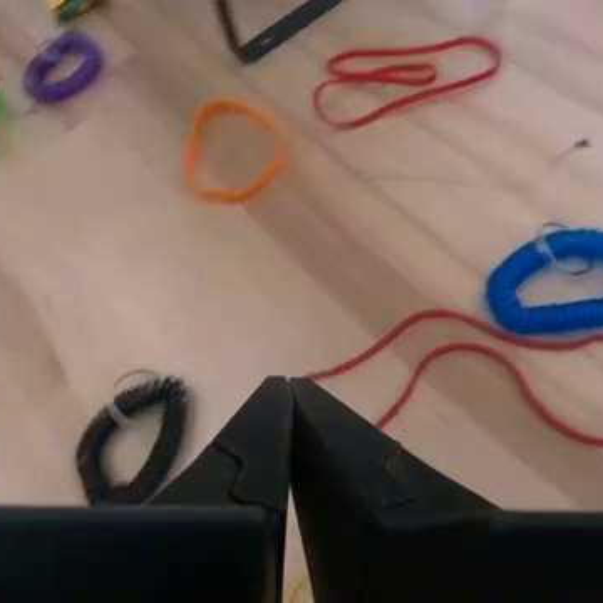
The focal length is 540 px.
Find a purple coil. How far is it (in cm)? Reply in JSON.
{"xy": [71, 42], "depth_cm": 34.2}
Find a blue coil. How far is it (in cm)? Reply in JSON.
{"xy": [588, 243], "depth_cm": 20.2}
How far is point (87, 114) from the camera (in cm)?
31.5
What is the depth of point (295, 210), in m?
0.251
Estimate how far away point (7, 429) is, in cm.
23.5
